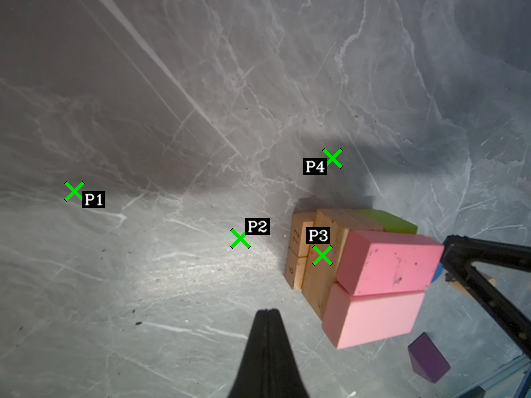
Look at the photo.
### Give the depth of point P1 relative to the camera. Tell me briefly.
About 11 centimeters.

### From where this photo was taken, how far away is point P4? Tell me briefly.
16 centimeters, roughly.

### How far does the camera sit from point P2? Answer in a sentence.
It's roughly 15 centimeters from the lens.

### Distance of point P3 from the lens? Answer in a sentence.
It's about 14 centimeters away.

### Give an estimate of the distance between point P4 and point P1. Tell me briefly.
approx 15 centimeters

